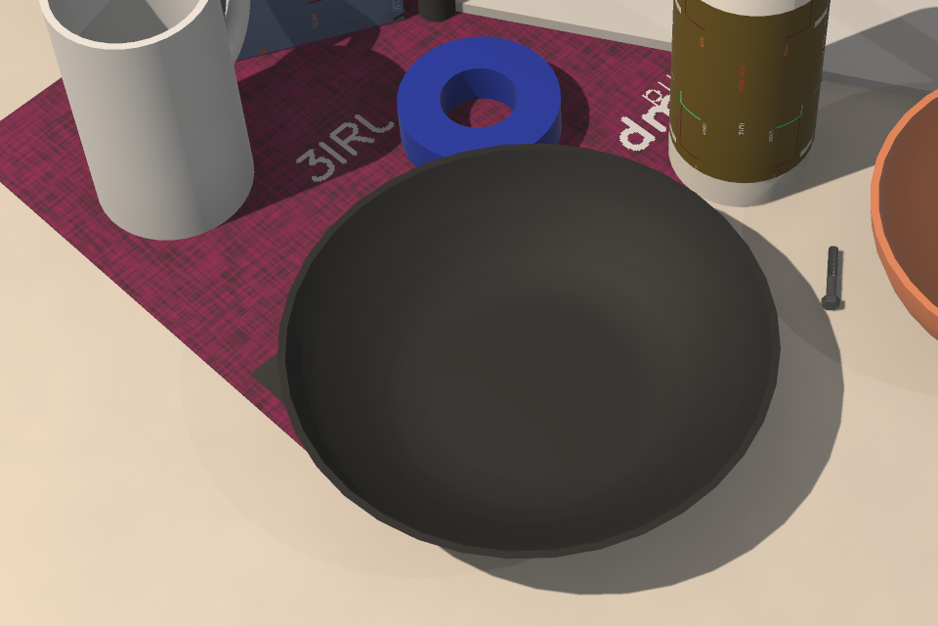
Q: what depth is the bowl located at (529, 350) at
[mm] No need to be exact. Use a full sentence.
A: The camera sees the bowl located at (529, 350) at a depth of 858mm.
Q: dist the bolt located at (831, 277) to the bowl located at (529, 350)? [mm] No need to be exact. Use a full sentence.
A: The direct distance between the bolt located at (831, 277) and the bowl located at (529, 350) works out to 122mm.
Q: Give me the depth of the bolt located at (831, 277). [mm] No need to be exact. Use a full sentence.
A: In camera coordinates, the bolt located at (831, 277) has a depth of 870mm.
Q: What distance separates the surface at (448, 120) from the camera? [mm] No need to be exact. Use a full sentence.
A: In camera coordinates, the surface at (448, 120) has a depth of 907mm.
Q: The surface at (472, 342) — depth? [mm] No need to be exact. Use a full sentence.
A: The camera is separated from the surface at (472, 342) by 861mm.
